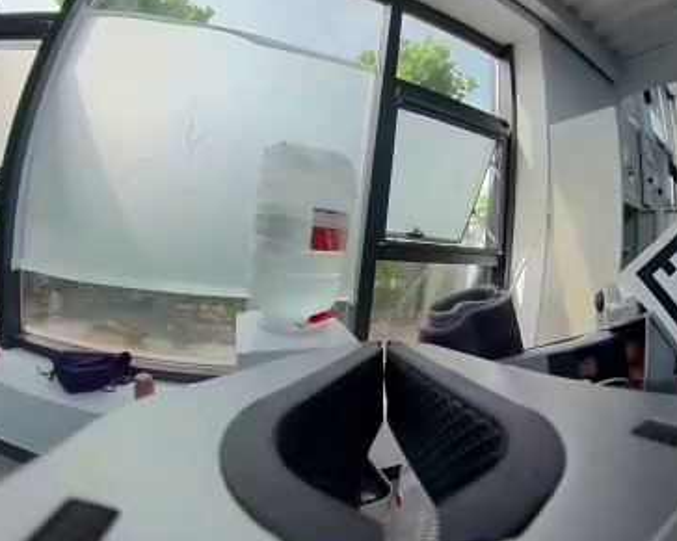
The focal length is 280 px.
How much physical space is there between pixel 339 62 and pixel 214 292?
1.264m

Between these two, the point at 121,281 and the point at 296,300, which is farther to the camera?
the point at 121,281

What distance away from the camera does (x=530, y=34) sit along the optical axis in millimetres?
1138

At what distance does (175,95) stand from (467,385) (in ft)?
4.806

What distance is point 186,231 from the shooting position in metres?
1.167

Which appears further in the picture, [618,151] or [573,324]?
[573,324]

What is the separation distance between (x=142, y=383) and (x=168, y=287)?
0.421 metres

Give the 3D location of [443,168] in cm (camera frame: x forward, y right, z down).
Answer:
(140.6, 57.9, -55.4)

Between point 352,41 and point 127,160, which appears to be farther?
point 352,41

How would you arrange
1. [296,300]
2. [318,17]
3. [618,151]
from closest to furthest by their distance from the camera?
[296,300]
[618,151]
[318,17]

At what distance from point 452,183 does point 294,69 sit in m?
1.046

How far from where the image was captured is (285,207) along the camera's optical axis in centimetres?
64.5

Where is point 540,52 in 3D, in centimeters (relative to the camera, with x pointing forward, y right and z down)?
(111.5, 123.6, -129.6)

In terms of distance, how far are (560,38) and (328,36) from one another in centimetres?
166.7

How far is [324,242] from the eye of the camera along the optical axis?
67.7 centimetres

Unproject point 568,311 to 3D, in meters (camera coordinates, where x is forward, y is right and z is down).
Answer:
(1.165, 1.127, 0.264)

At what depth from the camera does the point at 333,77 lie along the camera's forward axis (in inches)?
46.32

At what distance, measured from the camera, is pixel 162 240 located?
115.1 cm

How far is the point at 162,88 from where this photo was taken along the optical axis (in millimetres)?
1012

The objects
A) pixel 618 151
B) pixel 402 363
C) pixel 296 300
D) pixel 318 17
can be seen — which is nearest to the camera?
pixel 402 363

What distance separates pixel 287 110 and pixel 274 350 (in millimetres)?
1050

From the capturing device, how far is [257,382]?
87mm

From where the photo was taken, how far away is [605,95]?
1.349m
